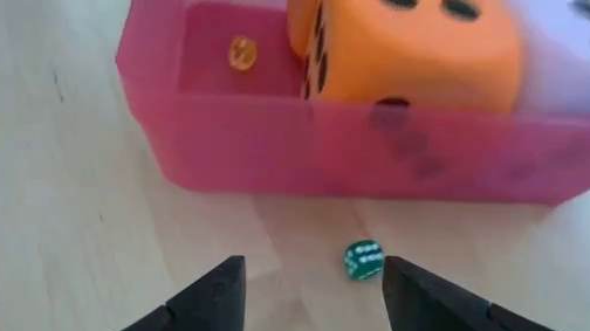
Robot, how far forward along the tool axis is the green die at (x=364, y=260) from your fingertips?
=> 0.051 metres
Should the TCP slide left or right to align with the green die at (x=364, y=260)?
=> right
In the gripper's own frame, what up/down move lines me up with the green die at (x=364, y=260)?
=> 0.022 metres down
